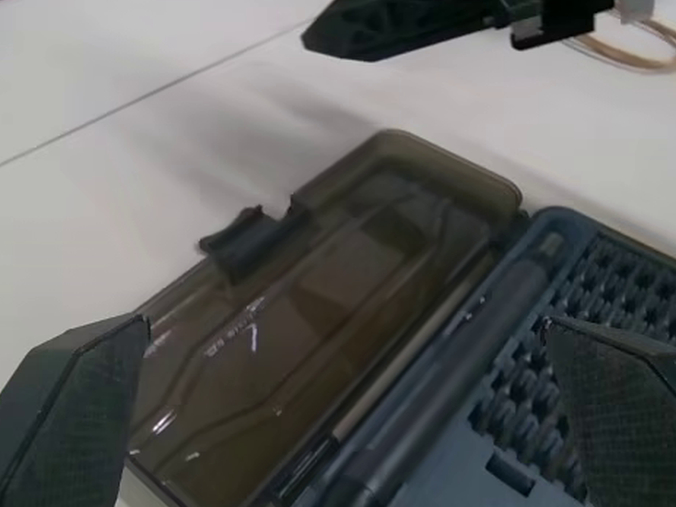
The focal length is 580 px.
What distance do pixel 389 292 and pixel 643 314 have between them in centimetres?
9.5

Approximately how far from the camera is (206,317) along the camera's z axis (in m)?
0.218

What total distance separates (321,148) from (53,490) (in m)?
0.258

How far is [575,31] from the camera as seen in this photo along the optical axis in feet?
0.739

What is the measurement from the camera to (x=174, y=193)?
0.886ft

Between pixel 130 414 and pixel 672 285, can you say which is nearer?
pixel 130 414

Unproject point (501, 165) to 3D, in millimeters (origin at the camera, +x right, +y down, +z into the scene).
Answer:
(82, -44, 303)

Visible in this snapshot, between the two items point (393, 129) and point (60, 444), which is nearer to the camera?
point (60, 444)

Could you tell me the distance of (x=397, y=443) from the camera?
6.90 inches

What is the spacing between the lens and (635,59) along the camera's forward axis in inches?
15.61

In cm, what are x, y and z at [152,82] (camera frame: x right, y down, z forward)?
(-10.9, -10.1, 34.2)

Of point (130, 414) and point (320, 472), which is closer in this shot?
point (130, 414)

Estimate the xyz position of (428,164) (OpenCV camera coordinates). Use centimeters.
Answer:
(4.4, -4.3, 29.5)

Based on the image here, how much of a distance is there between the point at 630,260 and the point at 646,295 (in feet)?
0.057

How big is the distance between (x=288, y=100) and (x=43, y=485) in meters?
0.302

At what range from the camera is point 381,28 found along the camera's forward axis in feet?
0.794

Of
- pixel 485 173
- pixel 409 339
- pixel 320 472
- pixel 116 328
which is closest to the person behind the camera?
pixel 116 328

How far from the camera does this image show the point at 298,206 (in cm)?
26.0

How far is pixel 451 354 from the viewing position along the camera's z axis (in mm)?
201

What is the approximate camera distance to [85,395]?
72mm

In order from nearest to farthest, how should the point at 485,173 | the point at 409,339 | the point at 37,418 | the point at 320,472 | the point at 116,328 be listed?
the point at 37,418, the point at 116,328, the point at 320,472, the point at 409,339, the point at 485,173

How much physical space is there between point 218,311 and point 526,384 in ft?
0.371

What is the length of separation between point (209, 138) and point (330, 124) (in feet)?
0.218
